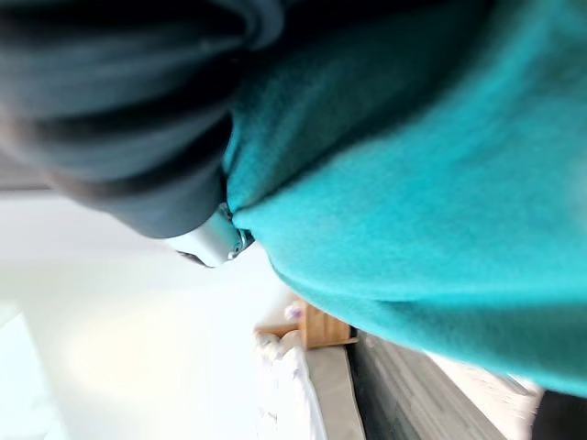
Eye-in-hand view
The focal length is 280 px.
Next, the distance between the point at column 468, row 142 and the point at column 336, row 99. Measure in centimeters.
4.4 cm.
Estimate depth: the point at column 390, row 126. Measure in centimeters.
8.8 cm.
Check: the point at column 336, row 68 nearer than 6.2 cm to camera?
No.
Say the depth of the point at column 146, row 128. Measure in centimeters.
8.7 cm.
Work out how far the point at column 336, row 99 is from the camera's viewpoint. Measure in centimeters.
9.6 cm.
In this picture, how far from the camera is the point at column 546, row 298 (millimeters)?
95 mm.
